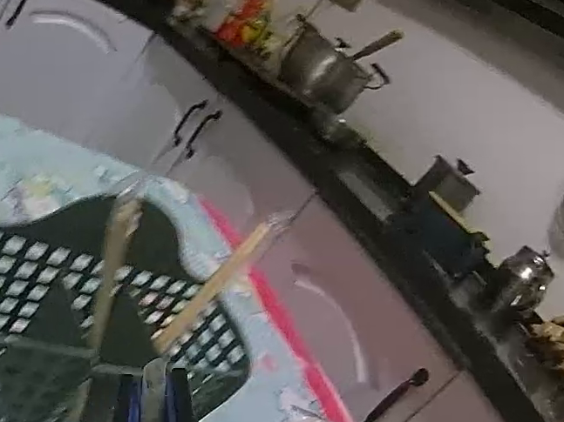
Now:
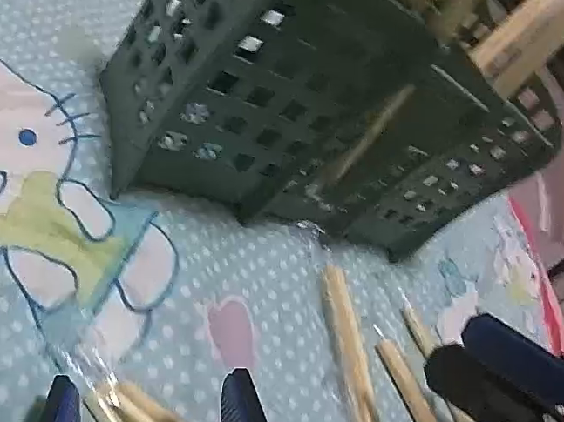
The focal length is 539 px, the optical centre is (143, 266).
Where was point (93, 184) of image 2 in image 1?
out of view
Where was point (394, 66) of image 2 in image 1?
[69, 375]
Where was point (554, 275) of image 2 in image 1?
[374, 419]
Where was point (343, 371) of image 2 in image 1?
out of view
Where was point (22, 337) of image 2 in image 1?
out of view
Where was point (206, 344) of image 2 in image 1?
out of view
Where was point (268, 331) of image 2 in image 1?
out of view
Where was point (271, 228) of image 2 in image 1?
out of view
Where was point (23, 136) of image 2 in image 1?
out of view
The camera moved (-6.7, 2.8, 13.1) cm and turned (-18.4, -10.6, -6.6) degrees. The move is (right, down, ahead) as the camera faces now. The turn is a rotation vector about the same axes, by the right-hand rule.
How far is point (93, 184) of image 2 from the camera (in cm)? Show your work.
Same point in image 1: out of view, so can't triangulate
Depth: about 18.0 cm
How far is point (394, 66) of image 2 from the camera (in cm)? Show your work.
Same point in image 1: (69, 375)
Lens distortion: too large to triangulate
Depth: about 14.8 cm
